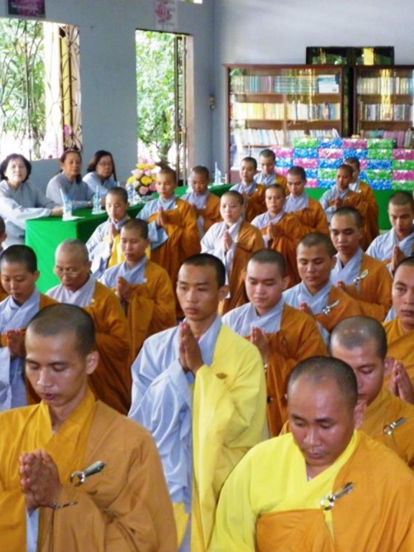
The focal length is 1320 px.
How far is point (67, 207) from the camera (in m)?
10.167
